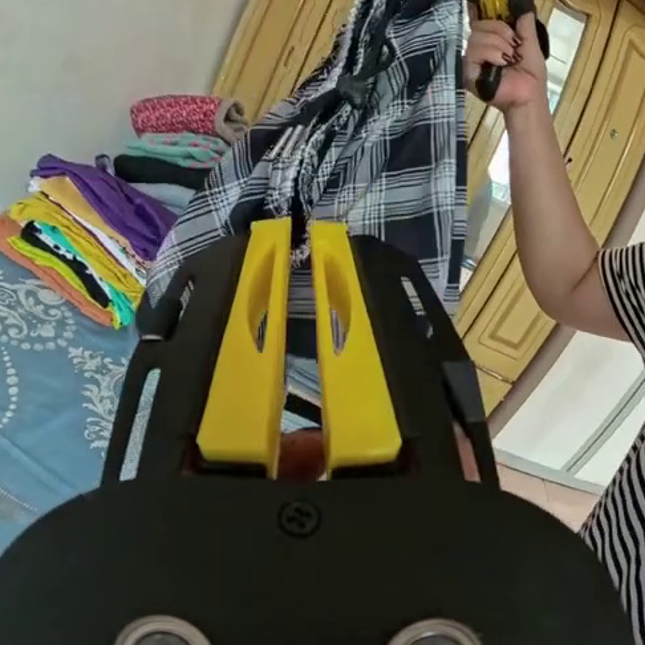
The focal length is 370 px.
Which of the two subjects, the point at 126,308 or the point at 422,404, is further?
the point at 126,308

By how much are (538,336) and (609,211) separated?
690mm

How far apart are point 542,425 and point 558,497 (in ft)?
1.828

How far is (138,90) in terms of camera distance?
1.079 meters

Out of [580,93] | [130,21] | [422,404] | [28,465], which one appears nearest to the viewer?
[422,404]

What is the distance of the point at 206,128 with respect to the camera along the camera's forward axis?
3.393 feet

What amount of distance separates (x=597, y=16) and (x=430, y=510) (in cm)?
205.3

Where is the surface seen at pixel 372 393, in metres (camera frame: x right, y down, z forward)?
(0.010, 0.015, 0.077)

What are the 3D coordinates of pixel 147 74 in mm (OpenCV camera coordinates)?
(-650, -887, 1069)

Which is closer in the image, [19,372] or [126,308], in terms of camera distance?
[19,372]

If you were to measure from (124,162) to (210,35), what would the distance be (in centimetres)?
74.2

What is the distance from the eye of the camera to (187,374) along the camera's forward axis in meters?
0.077

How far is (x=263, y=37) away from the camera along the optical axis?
51.40 inches

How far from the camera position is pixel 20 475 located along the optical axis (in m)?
0.436

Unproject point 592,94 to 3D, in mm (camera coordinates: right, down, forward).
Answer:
(1222, -907, 1179)

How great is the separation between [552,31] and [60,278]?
2.063 m

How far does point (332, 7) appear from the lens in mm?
1209

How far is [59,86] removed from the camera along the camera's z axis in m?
0.769

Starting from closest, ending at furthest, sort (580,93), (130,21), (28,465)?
1. (28,465)
2. (130,21)
3. (580,93)

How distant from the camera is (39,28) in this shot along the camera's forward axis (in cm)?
58.6

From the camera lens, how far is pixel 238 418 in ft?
0.237

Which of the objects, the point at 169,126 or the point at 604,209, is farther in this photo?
the point at 604,209

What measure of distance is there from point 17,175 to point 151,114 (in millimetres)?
500
